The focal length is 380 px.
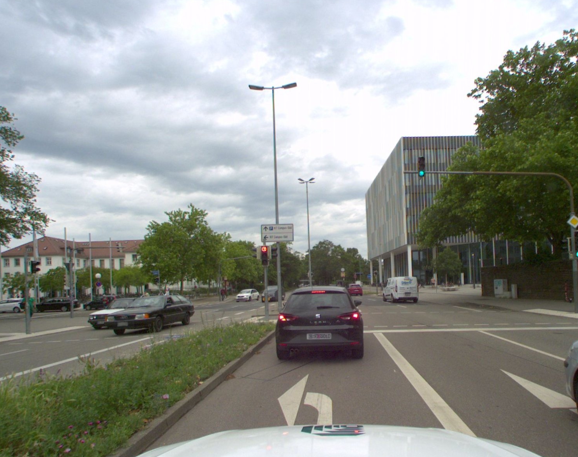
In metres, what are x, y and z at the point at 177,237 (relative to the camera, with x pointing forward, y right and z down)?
(47.99, -13.33, 1.37)

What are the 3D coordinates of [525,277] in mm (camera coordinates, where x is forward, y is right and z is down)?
(23332, 15701, 3146)

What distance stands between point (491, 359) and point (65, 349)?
36.6 ft

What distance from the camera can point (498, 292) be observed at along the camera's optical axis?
84.5ft

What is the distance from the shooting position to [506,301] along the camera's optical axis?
71.2 ft

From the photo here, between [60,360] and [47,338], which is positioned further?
[47,338]

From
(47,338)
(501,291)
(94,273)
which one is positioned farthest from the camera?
(94,273)

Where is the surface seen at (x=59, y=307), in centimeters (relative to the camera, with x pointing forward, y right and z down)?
(4079, -2329, 823)

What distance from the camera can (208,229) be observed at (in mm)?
50369

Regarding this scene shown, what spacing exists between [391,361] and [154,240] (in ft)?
152

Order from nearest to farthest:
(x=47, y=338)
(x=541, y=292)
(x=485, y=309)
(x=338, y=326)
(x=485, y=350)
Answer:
(x=338, y=326), (x=485, y=350), (x=47, y=338), (x=485, y=309), (x=541, y=292)

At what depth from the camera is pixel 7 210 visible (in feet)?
103

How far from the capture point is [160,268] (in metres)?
46.4

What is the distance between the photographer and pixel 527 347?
7440 millimetres

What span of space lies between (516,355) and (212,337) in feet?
21.7

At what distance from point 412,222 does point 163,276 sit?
4360 cm

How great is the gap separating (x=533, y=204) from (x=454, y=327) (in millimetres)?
11277

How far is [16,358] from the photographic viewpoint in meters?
10.0

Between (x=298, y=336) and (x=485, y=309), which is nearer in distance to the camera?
(x=298, y=336)

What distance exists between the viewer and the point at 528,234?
86.0 ft

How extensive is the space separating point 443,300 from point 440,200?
8283 mm

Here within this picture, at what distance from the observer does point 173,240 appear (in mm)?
49230

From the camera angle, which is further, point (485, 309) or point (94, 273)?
point (94, 273)
